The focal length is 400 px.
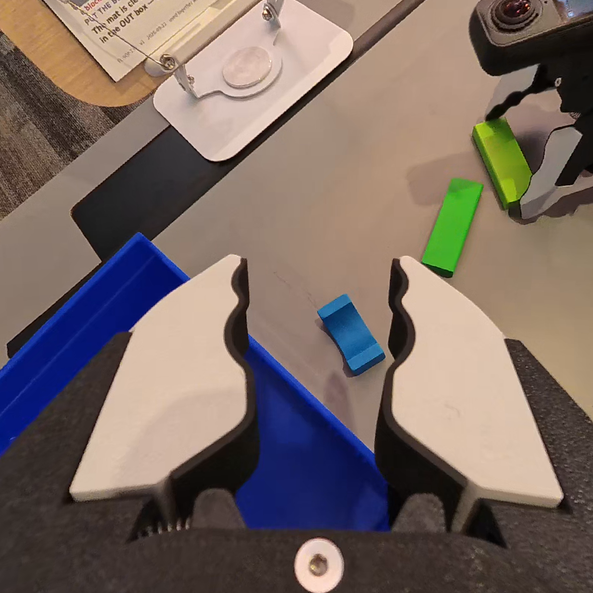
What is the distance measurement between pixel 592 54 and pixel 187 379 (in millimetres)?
313

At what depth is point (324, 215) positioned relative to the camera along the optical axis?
15.89 inches

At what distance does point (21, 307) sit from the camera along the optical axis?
0.47 metres

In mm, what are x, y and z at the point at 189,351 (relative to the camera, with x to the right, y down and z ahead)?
(-23, 12, 89)

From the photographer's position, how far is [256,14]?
512 millimetres

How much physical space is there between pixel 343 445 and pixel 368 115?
33.6 centimetres

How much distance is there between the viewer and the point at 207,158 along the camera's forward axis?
0.46m

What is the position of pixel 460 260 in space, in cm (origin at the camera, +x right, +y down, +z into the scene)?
(14.9, -3.3, 35.1)

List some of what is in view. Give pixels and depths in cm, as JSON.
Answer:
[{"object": "blue arch block", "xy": [350, 333], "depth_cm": 34.7}]

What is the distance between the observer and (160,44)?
32.7 cm

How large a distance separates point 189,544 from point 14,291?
53.2 centimetres

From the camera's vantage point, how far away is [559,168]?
0.931ft

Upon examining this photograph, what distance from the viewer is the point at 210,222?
440mm

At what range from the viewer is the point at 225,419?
0.07 metres
